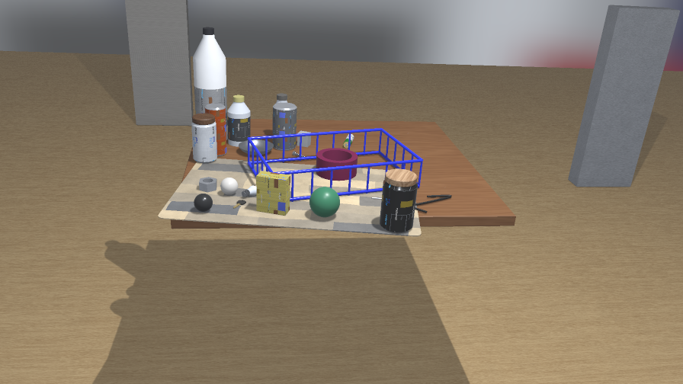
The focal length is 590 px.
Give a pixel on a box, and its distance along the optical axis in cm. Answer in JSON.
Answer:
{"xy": [273, 193], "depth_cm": 126.3}

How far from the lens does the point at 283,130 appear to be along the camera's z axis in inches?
63.75

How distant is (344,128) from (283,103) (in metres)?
0.278

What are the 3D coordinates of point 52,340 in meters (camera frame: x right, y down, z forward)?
(-0.901, 0.462, 1.840)

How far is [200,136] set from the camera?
1487 mm

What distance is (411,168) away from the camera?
1.484 metres

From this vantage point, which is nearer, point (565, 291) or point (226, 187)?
point (226, 187)

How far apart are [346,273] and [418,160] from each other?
962 millimetres

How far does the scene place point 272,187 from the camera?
1258mm

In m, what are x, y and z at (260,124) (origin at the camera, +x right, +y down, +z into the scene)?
(-0.254, -0.211, 1.846)

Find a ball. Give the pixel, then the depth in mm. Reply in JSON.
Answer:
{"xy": [203, 202], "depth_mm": 1251}

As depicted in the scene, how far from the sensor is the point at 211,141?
1.503 metres

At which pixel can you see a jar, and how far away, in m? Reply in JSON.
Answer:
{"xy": [399, 200], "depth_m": 1.199}

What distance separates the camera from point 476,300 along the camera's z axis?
216.8 centimetres

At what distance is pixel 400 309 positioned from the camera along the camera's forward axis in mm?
2090

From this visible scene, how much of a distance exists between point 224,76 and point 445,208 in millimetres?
713

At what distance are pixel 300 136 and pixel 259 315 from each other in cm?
75.4

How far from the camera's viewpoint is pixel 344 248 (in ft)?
8.072

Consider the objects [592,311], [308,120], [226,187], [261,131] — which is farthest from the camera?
[592,311]

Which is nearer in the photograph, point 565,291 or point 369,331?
point 369,331
